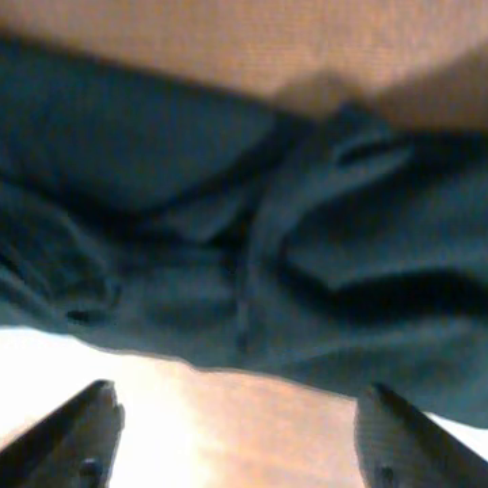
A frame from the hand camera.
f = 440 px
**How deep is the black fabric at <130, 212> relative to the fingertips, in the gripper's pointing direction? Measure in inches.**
about 6.7 in

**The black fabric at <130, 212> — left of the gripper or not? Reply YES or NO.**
YES

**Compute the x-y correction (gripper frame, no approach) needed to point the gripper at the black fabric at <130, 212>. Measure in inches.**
2.5 in to the left; 0.8 in down

